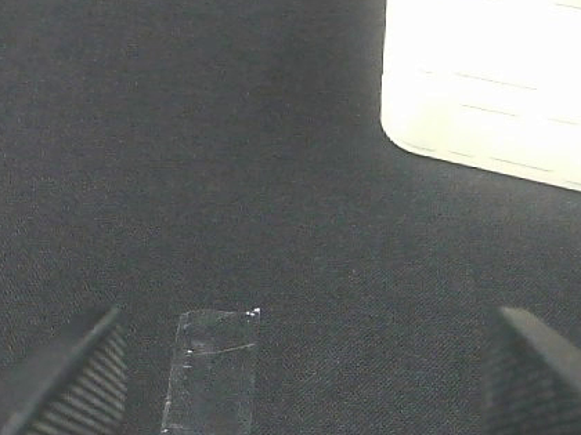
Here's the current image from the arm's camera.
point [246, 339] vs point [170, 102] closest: Point [246, 339]
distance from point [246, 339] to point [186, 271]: 5.5 cm
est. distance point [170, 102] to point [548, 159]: 24.9 cm
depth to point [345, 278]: 39.5 cm
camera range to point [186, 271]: 39.6 cm
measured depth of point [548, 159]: 41.4 cm
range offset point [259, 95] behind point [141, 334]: 10.7 cm
